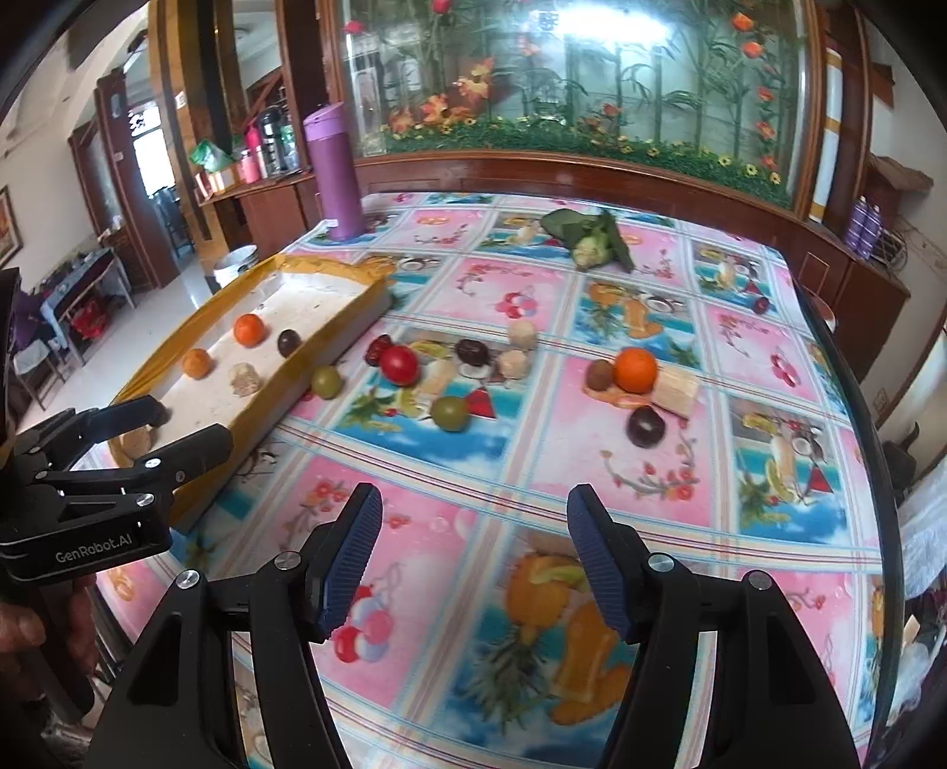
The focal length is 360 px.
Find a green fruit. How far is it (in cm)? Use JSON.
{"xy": [448, 412], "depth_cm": 23.5}
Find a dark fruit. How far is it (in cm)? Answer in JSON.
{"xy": [646, 428], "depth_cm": 21.6}
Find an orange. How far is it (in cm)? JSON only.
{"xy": [636, 367], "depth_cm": 24.3}
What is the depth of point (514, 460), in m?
0.227
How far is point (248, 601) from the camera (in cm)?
6.1
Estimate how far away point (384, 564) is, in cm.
18.3
